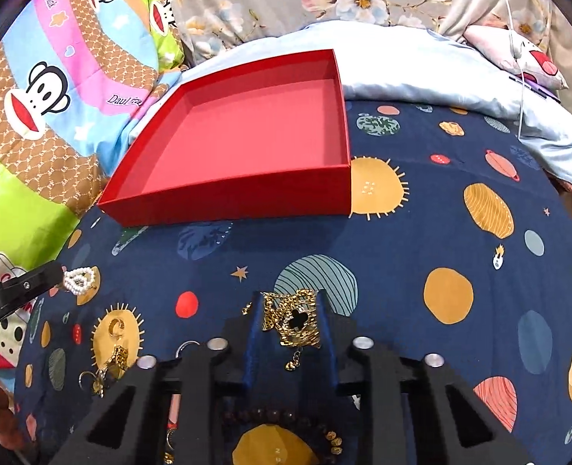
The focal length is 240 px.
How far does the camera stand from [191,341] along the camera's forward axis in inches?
5.07

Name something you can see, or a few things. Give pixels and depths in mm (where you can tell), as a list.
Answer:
- gold chain (292, 320)
- empty red tray (251, 136): 241 mm

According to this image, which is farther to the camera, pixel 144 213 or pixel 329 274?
pixel 144 213

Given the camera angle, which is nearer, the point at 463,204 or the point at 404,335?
the point at 404,335

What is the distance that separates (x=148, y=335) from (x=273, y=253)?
109 millimetres

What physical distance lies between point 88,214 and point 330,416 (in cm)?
41.7

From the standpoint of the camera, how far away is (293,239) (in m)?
0.16

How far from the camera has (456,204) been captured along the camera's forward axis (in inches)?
5.77

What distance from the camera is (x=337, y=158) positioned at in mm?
196

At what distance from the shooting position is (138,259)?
18.4 cm

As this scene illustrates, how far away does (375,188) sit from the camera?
0.17 m

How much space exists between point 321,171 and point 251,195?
0.05 m

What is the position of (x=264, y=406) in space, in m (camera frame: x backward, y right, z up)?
(-0.097, -0.011, -0.088)

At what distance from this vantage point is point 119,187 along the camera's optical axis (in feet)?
0.70

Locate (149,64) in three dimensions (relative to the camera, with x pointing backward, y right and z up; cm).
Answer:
(-49.9, -41.8, 51.6)

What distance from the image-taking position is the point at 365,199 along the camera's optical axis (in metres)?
0.17

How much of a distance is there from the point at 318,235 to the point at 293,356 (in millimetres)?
79

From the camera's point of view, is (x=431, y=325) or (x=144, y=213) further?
(x=144, y=213)
